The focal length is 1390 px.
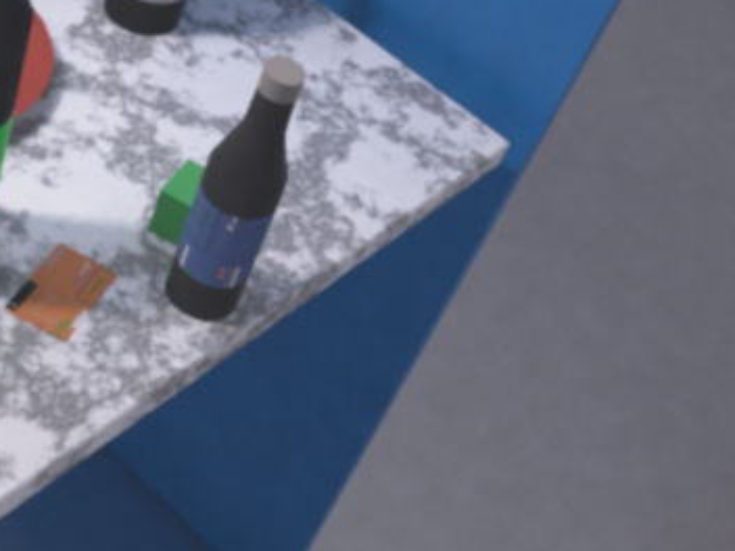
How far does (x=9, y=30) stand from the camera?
857 millimetres

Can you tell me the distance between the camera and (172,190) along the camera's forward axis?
3.576 feet

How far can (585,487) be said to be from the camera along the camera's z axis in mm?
2364

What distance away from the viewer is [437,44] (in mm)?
1405

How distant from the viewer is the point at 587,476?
2.381m

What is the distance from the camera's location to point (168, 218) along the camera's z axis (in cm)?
110.2
